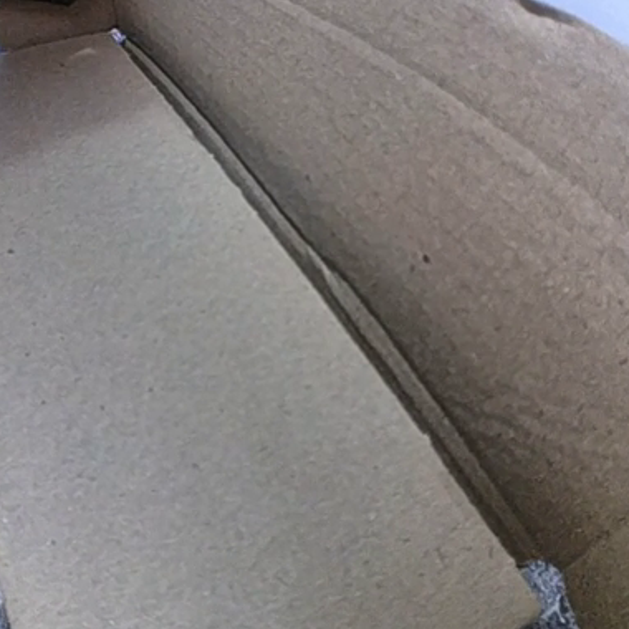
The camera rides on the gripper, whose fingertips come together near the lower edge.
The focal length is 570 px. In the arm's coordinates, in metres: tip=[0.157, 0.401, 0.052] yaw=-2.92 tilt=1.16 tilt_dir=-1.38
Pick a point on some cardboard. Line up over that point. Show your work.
Cardboard: pixel (237, 545)
Spot straight below the gripper: (263, 627)
Gap right in the image ≈ -0.006 m
Gap up in the image ≈ 0.000 m
Image right, in the arm's axes = (cos(yaw), sin(yaw)) = (cos(-2.92), sin(-2.92)) = (-0.976, -0.220)
Image up, in the arm's axes = (-sin(yaw), cos(yaw)) = (0.220, -0.976)
Move = gap right * image right + gap up * image up = -0.006 * (-0.976, -0.220) + 0.000 * (0.220, -0.976) = (0.006, 0.001) m
Goal = tip + move = (0.157, 0.401) + (0.006, 0.001) = (0.163, 0.402) m
Length of the move = sqrt(0.006^2 + 0.001^2) = 0.006 m
Lined up before the move (within 0.02 m)? 0.006 < 0.02, so yes
